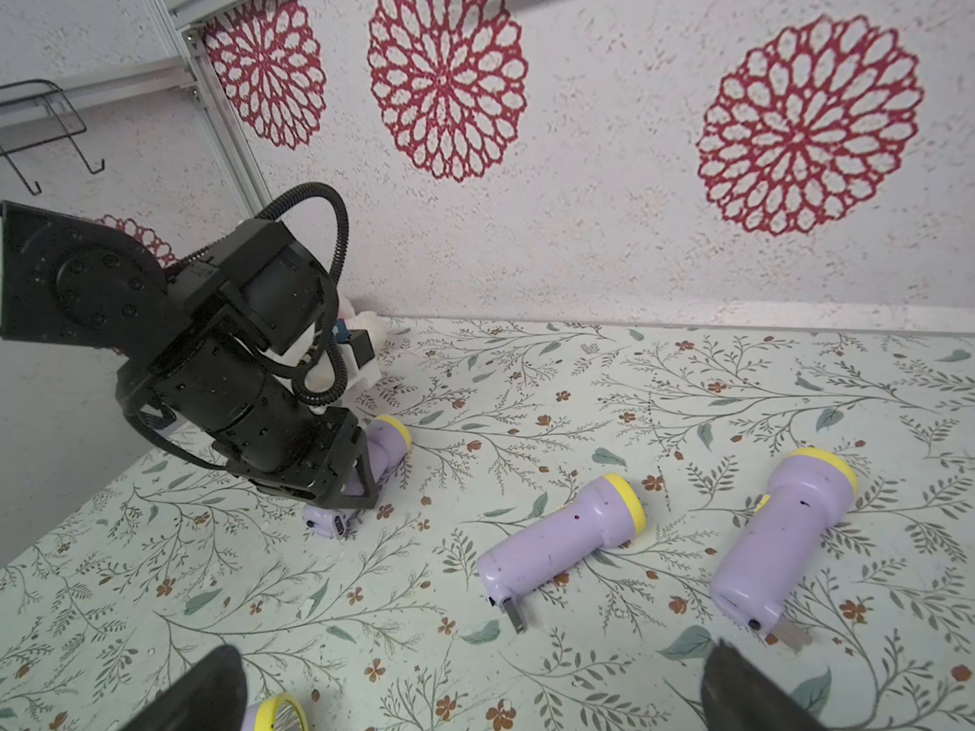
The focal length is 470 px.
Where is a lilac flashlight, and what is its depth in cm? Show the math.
Position in the image: (599, 520)
Edge pixels: (491, 602), (629, 486)
Size in the image = sqrt((629 - 491)**2 + (602 - 486)**2) = 180 px
True size ~ 12.1 cm
Depth = focal length * true size / size in the image = 470 * 12.1 / 180 = 31.6 cm
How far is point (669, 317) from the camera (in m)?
0.58
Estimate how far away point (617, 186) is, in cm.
53.0
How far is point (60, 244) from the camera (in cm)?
20.9
